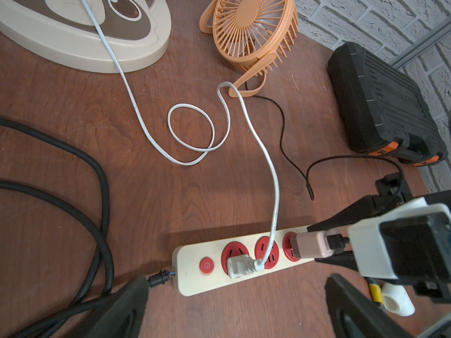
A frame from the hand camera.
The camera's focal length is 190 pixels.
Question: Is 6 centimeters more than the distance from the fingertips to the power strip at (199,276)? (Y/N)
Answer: N

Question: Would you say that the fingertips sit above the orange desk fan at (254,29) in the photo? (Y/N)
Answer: N

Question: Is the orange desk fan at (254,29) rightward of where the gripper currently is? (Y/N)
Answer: Y

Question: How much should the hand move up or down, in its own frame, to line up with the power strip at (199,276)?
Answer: down 8.6 centimeters

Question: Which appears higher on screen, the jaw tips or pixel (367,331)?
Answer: the jaw tips

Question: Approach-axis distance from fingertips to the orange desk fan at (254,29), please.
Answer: approx. 27.4 centimeters

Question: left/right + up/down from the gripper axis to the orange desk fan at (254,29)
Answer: right 2.4 centimeters and up 13.9 centimeters

